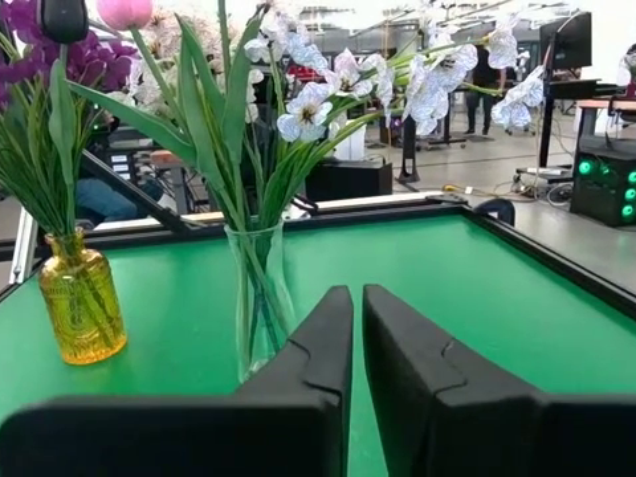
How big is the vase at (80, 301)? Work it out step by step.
True size ~ 13.3 cm
Edge pixels: (64, 236), (95, 361)
Size in the image = sqrt((95 - 64)**2 + (361 - 236)**2) = 129 px
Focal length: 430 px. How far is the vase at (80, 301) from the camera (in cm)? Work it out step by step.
Distance = focal length * true size / size in the image = 430 * 13.3 / 129 = 44.3 cm
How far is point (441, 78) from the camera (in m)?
0.243
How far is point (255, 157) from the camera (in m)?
0.313
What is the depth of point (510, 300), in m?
0.488
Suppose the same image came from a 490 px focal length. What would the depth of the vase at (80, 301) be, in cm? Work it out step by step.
Distance = focal length * true size / size in the image = 490 * 13.3 / 129 = 50.5 cm
